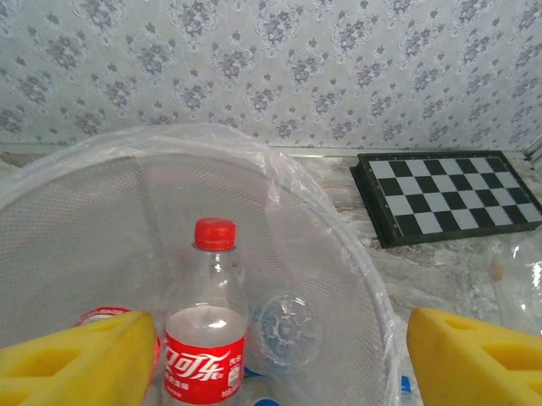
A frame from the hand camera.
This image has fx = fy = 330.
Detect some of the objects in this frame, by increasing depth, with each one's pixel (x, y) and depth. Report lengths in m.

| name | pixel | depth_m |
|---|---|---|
| coca-cola plastic bottle | [207, 321] | 0.233 |
| clear plastic bag | [109, 219] | 0.252 |
| clear plastic bottle | [285, 334] | 0.256 |
| clear plastic bottle | [141, 281] | 0.281 |
| black white chessboard | [408, 198] | 0.593 |
| clear plastic bag | [513, 261] | 0.610 |

